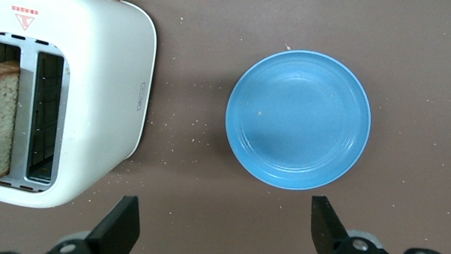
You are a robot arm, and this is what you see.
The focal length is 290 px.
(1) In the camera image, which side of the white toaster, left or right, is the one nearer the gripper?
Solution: right
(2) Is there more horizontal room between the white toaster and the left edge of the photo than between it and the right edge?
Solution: no
